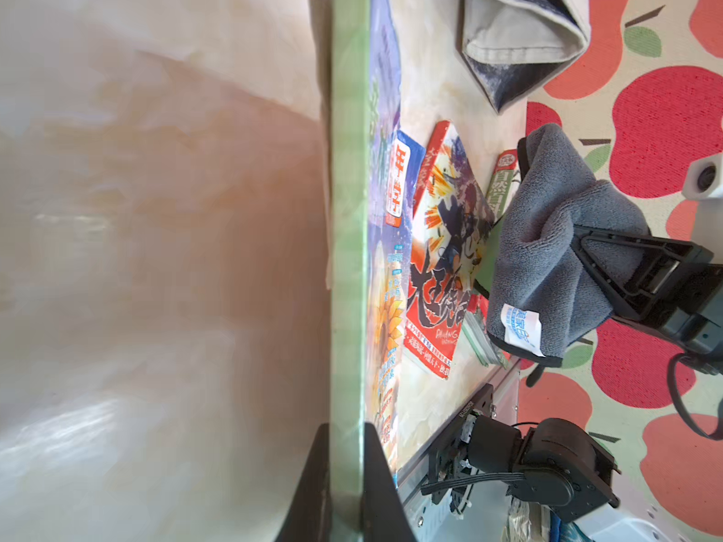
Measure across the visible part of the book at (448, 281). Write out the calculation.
True span ≈ 23.3 cm
Opposite edges: (442, 377), (459, 137)
Apparent span = sqrt((459 - 442)^2 + (377 - 137)^2) = 241 px
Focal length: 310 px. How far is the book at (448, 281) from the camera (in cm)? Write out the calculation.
Distance from the camera = focal length * true span / apparent span = 310 * 23.3 / 241 = 30.0 cm
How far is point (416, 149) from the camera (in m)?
0.27
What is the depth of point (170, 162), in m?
0.13
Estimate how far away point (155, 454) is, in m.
0.14
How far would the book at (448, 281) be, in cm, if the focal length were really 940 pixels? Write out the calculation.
Distance from the camera = focal length * true span / apparent span = 940 * 23.3 / 241 = 90.9 cm
